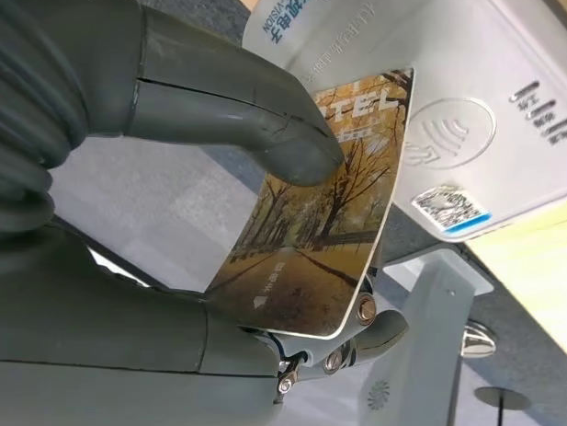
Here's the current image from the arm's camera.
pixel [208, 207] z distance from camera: 1.7 meters.
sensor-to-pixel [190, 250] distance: 2.1 meters.
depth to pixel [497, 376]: 1.8 meters.
